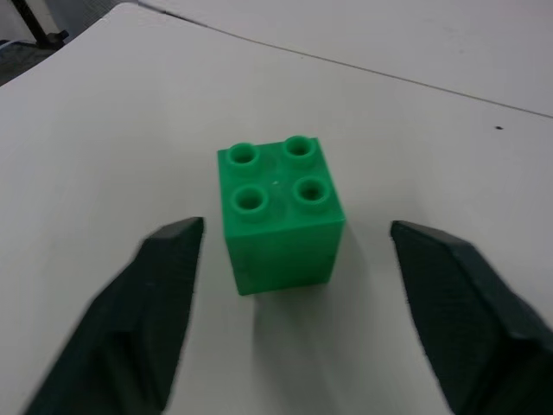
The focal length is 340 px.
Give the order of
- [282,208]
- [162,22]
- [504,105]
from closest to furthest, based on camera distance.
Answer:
[282,208]
[504,105]
[162,22]

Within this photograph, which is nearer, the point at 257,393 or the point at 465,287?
the point at 465,287

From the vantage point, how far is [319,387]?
3.86 inches

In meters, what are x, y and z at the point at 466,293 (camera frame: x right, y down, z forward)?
(0.036, 0.016, 0.065)

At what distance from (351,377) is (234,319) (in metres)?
0.04

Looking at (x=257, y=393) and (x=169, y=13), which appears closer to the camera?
(x=257, y=393)

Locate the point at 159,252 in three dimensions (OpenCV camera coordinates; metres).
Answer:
(-0.026, 0.010, 0.076)

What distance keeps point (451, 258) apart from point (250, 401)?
0.07 m

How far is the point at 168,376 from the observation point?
73mm

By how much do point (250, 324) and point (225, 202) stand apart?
0.137 feet

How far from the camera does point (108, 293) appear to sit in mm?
68

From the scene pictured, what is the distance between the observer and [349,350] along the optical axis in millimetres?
101

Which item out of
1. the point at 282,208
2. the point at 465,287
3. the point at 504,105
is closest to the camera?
the point at 465,287

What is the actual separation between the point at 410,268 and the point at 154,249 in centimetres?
6.6

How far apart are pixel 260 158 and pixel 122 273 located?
2.01 inches

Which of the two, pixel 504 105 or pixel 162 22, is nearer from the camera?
pixel 504 105

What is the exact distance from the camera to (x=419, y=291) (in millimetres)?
84

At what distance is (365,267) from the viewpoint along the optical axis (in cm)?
11.8

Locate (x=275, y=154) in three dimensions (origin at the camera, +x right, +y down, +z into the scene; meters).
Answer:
(0.000, -0.017, 0.106)

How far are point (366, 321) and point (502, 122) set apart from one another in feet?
0.42

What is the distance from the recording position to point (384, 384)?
0.302 ft

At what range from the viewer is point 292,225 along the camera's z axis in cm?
8.9

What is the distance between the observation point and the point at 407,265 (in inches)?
3.68
